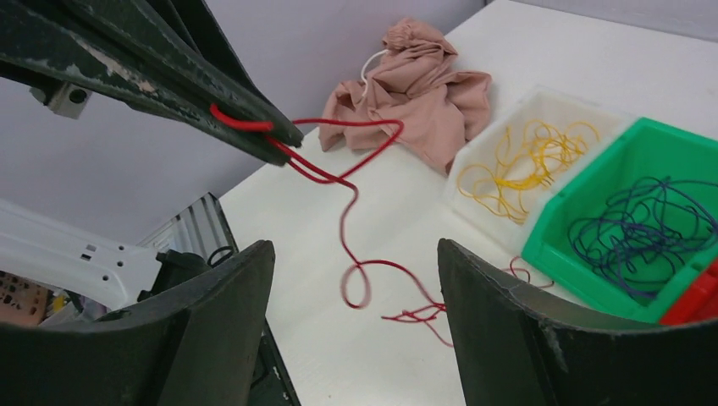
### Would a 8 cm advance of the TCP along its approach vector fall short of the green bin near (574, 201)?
Yes

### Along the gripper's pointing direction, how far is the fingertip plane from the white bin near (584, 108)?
26 cm

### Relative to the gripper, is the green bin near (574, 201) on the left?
No

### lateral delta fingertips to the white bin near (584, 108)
25 cm right

